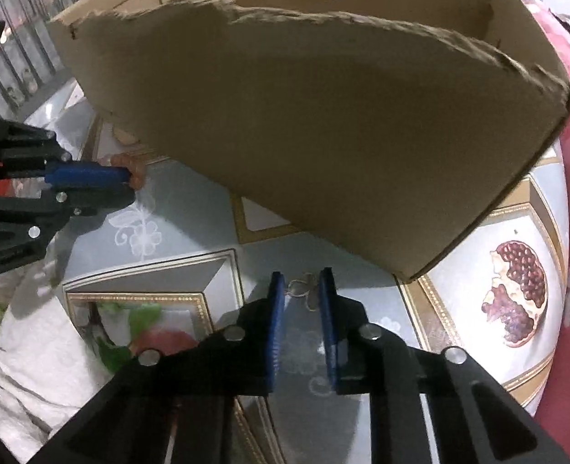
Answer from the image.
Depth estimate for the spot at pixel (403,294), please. 4.9 in.
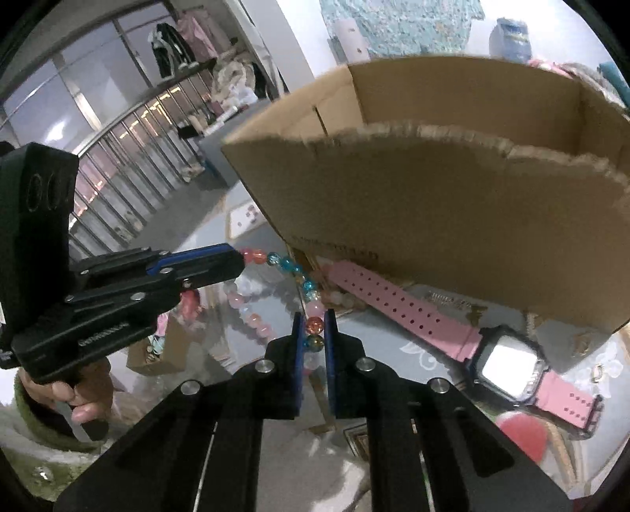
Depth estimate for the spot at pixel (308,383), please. 5.5 in.
